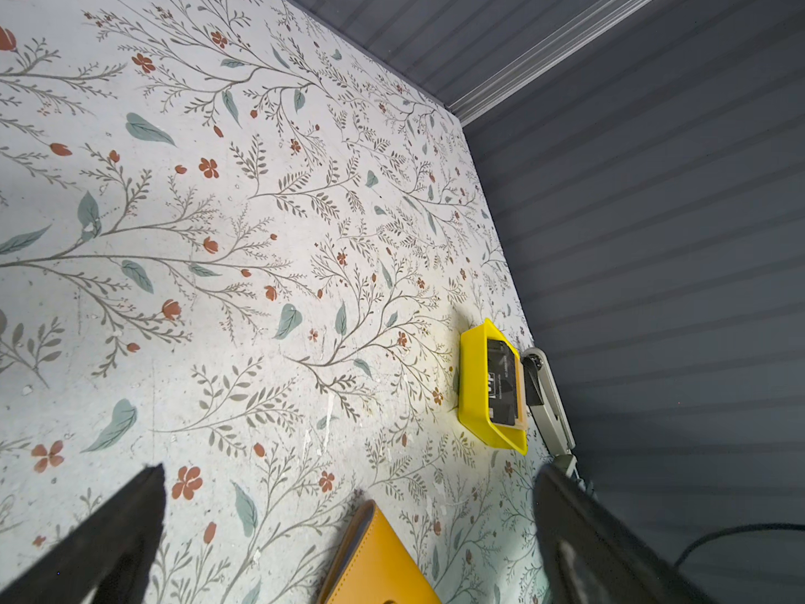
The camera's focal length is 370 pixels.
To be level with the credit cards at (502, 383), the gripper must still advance 277 millimeters.
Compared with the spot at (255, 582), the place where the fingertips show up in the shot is higher.
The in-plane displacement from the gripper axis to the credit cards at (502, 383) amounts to 188 millimeters right and 217 millimeters down.
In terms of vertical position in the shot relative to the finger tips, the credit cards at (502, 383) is further up.
